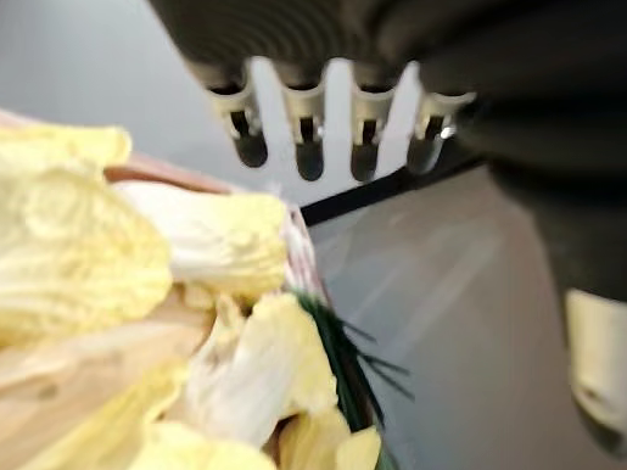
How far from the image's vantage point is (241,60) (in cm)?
9.1

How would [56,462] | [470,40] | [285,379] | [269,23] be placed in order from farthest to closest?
[285,379]
[56,462]
[269,23]
[470,40]

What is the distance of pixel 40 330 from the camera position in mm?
140

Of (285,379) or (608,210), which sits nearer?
(608,210)

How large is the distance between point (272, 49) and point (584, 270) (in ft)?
0.29

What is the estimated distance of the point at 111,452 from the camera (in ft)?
0.42

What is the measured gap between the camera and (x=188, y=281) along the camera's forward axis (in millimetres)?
240

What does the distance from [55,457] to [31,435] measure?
0.82 inches

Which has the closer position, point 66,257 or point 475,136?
point 475,136

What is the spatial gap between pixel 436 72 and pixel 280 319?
240 mm

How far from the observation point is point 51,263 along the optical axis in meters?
0.14

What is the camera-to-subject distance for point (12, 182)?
0.13 meters

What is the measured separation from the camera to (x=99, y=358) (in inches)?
6.63

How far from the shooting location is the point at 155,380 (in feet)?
0.52

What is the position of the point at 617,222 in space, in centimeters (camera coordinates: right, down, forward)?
(5.8, -0.3, 6.5)

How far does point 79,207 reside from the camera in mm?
144

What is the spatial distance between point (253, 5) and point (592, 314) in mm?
105

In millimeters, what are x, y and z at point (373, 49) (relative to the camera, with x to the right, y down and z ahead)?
(12, -38, 76)

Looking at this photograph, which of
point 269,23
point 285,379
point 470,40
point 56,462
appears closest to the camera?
point 470,40

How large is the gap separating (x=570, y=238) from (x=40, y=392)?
180mm

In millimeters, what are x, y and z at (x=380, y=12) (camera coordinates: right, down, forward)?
(12, -37, 63)

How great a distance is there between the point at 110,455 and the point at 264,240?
0.19 m

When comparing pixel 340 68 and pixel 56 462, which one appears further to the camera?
pixel 340 68
